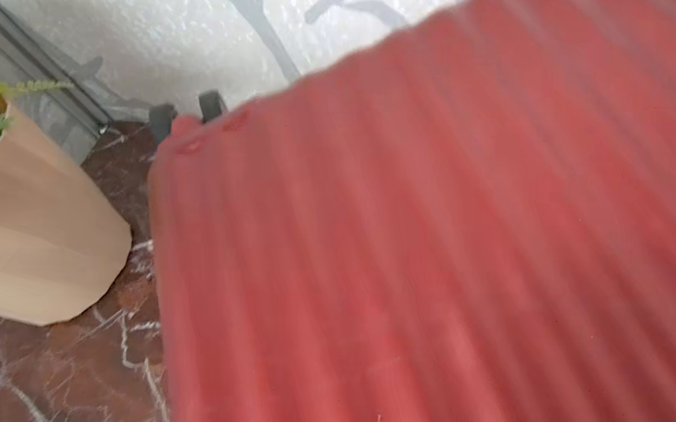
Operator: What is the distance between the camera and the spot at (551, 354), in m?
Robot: About 0.160 meters from the camera.
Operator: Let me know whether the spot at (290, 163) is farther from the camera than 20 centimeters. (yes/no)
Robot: Yes.
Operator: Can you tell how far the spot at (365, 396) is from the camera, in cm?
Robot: The camera is 18.3 centimeters from the spot at (365, 396).
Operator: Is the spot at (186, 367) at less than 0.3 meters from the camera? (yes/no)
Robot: Yes.
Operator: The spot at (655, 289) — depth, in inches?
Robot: Depth: 6.1 inches.
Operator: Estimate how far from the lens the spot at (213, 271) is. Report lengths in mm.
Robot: Looks like 251 millimeters.
